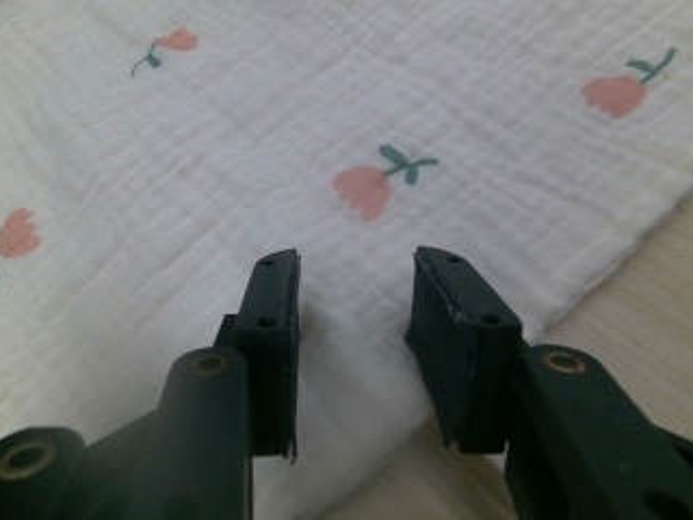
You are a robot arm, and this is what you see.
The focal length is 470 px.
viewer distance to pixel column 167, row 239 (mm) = 145
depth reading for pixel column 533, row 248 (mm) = 125
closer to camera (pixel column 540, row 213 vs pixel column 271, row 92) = pixel column 540, row 213
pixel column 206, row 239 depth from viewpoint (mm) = 144
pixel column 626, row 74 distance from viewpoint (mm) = 146
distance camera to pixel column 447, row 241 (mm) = 132
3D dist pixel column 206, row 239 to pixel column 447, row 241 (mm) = 72
